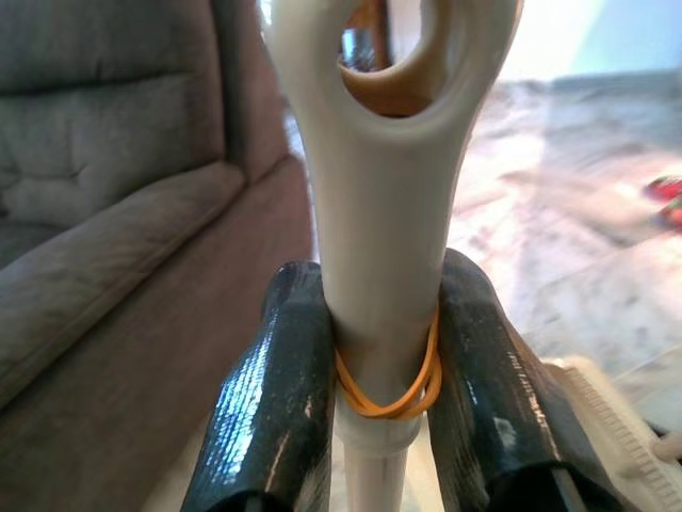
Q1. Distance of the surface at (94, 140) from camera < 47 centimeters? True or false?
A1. false

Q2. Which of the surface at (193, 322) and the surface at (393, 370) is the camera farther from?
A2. Ranking the surface at (193, 322) and the surface at (393, 370) by depth, the farther comes out as the surface at (193, 322).

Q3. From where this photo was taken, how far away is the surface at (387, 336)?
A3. Relative to the camera, the surface at (387, 336) sits at a depth of 7.4 centimeters.

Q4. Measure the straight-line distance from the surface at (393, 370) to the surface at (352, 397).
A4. distance from the surface at (393, 370) to the surface at (352, 397) is roughly 0.9 centimeters

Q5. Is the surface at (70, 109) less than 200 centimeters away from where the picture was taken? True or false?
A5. true

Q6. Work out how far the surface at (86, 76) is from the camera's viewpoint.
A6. The surface at (86, 76) has a depth from the camera of 87.5 centimeters.

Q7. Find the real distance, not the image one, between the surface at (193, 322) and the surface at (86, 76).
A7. Measured point to point, the surface at (193, 322) and the surface at (86, 76) are 54.1 centimeters apart.

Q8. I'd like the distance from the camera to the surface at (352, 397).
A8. The distance from the camera to the surface at (352, 397) is 7.8 centimeters.

